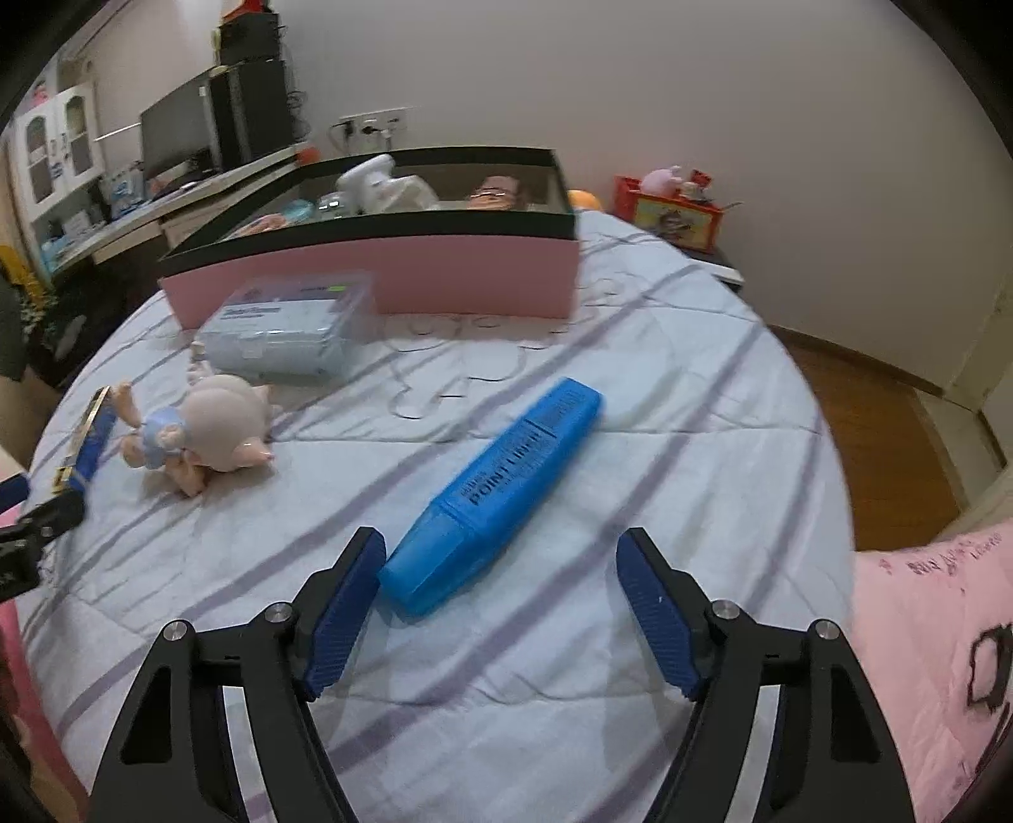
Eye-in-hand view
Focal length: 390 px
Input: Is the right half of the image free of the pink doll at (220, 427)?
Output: Yes
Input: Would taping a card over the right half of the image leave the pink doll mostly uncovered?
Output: Yes
